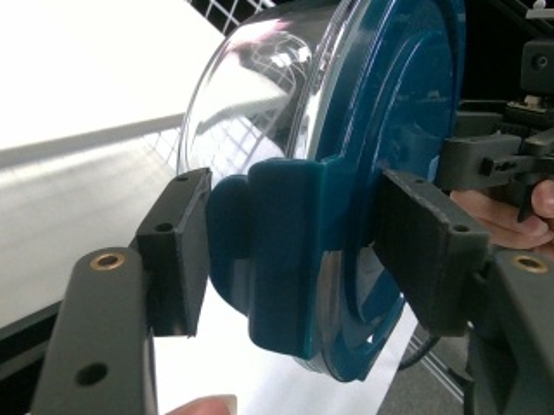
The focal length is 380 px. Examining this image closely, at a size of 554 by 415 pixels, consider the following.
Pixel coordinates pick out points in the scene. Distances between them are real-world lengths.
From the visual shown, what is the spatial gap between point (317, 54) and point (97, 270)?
3.00 inches

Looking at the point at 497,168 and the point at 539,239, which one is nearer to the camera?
the point at 497,168

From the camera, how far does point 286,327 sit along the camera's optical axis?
0.10m

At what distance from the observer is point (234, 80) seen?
0.13 meters

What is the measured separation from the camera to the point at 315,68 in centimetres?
10.0

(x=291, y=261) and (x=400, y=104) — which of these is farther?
(x=400, y=104)

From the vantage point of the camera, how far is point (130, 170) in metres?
0.45

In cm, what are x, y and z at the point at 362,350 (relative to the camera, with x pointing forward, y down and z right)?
(14.7, 5.6, 3.3)

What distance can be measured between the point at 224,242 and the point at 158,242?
32 millimetres

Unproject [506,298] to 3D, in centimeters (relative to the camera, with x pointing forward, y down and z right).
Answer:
(6.5, 1.6, 4.0)

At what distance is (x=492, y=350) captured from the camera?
0.07m

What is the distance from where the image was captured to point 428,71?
14.1 centimetres

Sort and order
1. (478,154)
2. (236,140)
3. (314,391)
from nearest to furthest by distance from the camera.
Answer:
(236,140) < (478,154) < (314,391)

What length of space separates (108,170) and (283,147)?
0.39 metres

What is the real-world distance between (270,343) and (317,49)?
83 mm

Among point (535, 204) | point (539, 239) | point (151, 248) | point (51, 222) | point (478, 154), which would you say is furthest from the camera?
point (51, 222)

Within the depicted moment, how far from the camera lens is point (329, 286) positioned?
4.13 inches

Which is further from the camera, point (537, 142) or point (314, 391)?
point (314, 391)

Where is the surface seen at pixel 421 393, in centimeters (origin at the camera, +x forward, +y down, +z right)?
(129.1, 64.1, 49.7)

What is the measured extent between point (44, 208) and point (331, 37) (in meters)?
0.36

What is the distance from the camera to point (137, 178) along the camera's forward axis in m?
0.45

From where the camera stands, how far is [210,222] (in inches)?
4.18

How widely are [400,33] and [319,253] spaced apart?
2.59 inches
